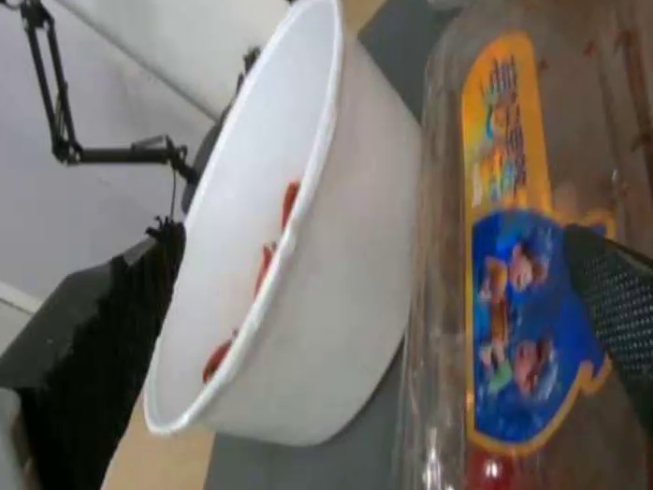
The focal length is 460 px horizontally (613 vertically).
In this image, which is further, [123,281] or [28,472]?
[123,281]

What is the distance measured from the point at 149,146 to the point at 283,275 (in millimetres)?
753

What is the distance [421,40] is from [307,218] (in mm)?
209

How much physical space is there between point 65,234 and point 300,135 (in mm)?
1000

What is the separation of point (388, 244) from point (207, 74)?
2.629 ft

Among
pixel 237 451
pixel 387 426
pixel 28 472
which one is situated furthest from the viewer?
pixel 237 451

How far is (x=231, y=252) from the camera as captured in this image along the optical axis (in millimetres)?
394

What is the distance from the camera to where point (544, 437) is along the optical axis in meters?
0.139

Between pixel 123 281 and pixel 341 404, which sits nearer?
pixel 123 281

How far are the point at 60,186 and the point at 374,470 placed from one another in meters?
1.181

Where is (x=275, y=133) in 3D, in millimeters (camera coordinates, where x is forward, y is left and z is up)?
(391, 44, 72)

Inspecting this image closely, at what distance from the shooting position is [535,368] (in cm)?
14.5

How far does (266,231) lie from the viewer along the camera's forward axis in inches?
15.98

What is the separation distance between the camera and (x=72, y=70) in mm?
959

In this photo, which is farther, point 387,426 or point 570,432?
point 387,426

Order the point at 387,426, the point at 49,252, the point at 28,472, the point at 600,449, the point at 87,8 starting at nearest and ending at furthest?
1. the point at 28,472
2. the point at 600,449
3. the point at 387,426
4. the point at 87,8
5. the point at 49,252

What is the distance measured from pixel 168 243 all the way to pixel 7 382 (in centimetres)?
4.9

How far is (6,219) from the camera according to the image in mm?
1084

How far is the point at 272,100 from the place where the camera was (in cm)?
38.0

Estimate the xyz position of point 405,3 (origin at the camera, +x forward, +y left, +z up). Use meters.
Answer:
(0.405, -0.071, 0.164)

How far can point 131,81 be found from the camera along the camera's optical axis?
3.108 ft

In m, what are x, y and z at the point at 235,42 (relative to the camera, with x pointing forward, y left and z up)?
(0.871, 0.175, 0.292)

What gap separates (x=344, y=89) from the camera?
21.1 centimetres
